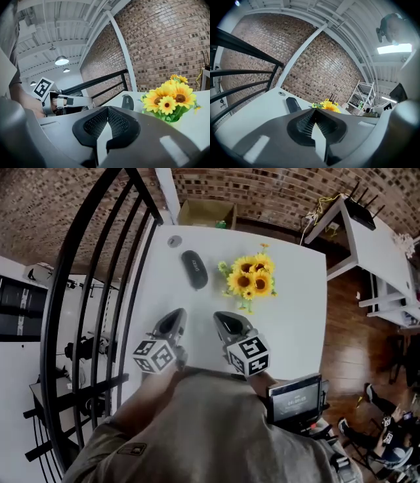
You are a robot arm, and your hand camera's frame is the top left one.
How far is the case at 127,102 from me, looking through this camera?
Approximately 0.28 meters.
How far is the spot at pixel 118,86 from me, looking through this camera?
Approximately 1.57 meters.
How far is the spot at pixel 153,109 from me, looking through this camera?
Approximately 0.10 meters.
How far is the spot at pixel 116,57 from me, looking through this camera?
Approximately 1.26 meters.
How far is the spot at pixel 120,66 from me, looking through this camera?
Approximately 1.29 meters.
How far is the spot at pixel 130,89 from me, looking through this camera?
Approximately 1.27 meters.
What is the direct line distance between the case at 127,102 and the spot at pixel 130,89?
Approximately 1.11 meters.
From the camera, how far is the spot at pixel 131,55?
Approximately 0.94 meters.
